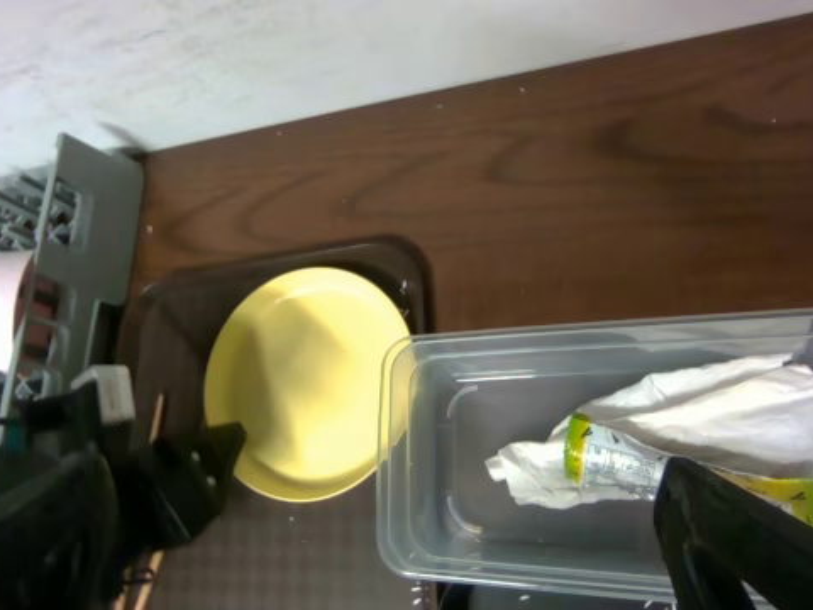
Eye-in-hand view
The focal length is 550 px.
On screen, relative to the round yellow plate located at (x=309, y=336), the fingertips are lower.
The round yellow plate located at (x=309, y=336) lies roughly 37.4 centimetres from the fingertips.
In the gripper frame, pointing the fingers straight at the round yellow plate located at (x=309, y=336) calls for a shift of 6.0 centimetres left and 14.7 centimetres down.
